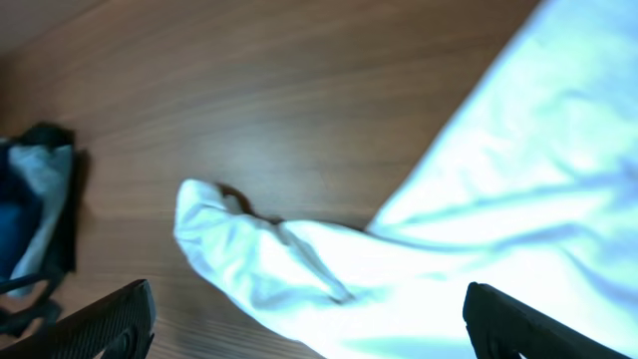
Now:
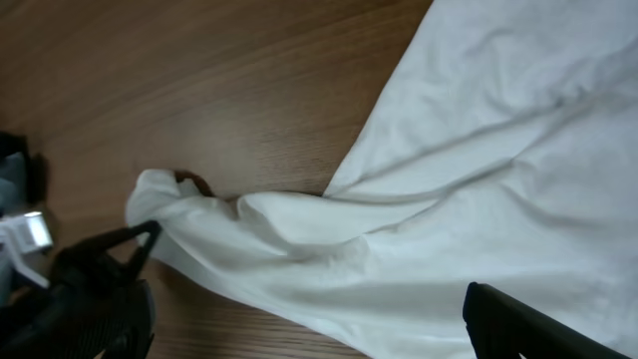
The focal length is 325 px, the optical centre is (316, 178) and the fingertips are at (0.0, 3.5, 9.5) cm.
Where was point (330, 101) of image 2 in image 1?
[383, 138]
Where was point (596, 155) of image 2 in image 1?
out of view
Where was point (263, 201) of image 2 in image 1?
[309, 230]
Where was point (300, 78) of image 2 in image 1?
[358, 111]
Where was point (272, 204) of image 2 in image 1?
[317, 235]
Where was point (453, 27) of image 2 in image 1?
[522, 82]
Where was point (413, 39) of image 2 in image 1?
[474, 88]
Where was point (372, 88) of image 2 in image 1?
[428, 130]
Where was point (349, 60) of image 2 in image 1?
[408, 99]
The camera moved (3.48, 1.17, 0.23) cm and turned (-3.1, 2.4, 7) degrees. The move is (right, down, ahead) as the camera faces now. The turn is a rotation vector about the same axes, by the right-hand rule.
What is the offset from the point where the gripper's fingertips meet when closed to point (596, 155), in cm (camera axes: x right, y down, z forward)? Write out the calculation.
In image 1: out of view, so can't triangulate
Estimated depth ≈ 22.7 cm
Right of the camera ≈ 19.9 cm
Down from the camera ≈ -1.6 cm
From the fingertips = (right, down, depth) − fingertips = (19.9, -1.6, 22.7) − (0.0, 3.5, 9.5) = (19.9, -5.1, 13.2) cm
Between the fingers? no
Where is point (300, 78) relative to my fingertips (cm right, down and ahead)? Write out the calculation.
In image 1: (358, 111)
Lens distortion: small
Without the rotation = (358, 111) rotated by (3.1, -2.4, -7) degrees = (335, 89)
Disparity in x = 335 − 300 = 35 px
Pixels from centre = 335 − 316 = 19 px
Depth = (focal length × move right − pixels from centre × move ahead) / disparity = (325 × 3.48 − 19 × 0.23) / 35 = (1131 − 4.37) / 35 = 1126.63 / 35 = 32.2 cm
Right of the camera = (x − centre x) × depth / focal length = (300 − 316) × 32.2 / 325 = -1.6 cm
Down from the camera = (y − centre y) × depth / focal length = (78 − 178) × 32.2 / 325 = -9.9 cm
From the fingertips = (right, down, depth) − fingertips = (-1.6, -9.9, 32.2) − (0.0, 3.5, 9.5) = (-1.6, -13.4, 22.7) cm
Between the fingers? no
